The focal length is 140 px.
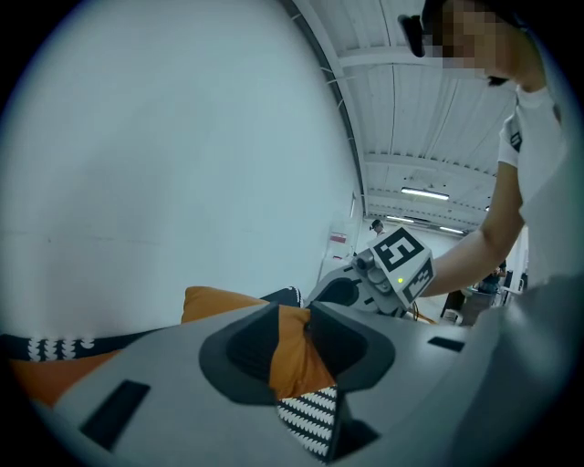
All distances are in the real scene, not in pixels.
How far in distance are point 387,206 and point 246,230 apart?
5412 mm

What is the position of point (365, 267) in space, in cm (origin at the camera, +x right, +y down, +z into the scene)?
(10.7, 4.8, 18.4)

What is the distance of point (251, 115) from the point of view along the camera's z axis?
46.2 cm

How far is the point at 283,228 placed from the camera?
2.618 feet

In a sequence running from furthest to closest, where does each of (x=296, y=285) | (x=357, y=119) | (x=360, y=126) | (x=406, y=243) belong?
1. (x=360, y=126)
2. (x=357, y=119)
3. (x=296, y=285)
4. (x=406, y=243)

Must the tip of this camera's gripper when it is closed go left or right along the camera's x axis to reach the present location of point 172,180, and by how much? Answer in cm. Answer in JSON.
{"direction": "left", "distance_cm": 35.1}

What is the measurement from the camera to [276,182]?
676mm

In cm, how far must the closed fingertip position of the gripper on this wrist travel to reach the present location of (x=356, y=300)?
11.0

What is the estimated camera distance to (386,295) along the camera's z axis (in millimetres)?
148

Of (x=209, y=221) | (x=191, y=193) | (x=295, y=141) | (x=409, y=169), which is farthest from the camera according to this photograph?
(x=409, y=169)

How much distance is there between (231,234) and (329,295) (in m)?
0.440

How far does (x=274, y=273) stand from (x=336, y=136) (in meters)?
1.555

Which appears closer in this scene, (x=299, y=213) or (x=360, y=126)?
(x=299, y=213)

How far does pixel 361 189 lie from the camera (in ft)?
11.309

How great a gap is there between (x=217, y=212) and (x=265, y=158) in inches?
13.30

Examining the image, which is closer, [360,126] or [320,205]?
[320,205]

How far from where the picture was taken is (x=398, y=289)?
0.122 metres

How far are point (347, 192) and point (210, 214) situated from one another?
6.994 ft

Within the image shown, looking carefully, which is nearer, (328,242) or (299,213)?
(299,213)

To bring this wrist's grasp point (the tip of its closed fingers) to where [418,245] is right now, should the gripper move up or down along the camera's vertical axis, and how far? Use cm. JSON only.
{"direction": "up", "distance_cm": 4.0}

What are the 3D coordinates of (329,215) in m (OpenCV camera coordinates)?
(0.424, -0.211, 1.501)

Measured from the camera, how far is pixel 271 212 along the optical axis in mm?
690

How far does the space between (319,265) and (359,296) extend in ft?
4.455

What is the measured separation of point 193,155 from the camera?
0.340m

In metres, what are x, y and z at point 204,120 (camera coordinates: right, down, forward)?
(-0.284, -0.372, 0.328)

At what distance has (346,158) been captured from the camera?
179.5cm

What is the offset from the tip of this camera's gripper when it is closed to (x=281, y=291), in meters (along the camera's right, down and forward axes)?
(-0.076, 0.317, 0.744)
